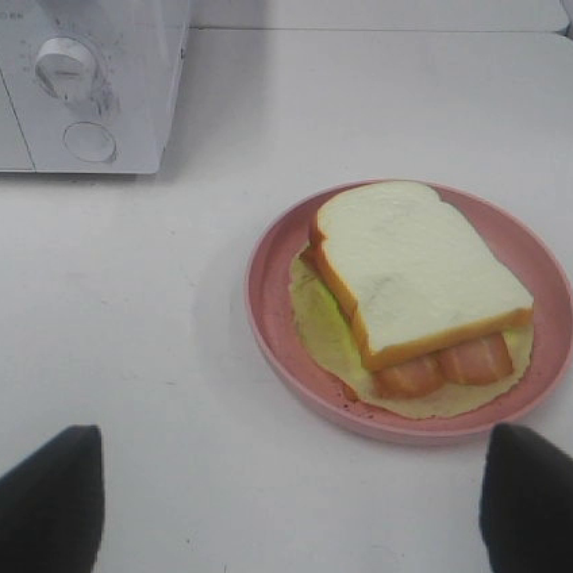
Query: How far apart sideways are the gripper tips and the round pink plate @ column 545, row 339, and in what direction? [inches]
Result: 6.4 right
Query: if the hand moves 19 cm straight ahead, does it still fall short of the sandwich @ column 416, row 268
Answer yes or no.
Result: yes
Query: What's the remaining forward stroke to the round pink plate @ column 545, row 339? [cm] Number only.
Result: 28.3
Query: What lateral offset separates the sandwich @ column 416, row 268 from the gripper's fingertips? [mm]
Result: 81 right
